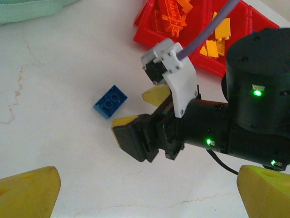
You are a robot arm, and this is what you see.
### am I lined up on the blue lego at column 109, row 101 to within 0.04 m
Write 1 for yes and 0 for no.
0

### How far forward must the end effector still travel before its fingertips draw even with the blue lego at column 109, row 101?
I'd say 19.4 cm.

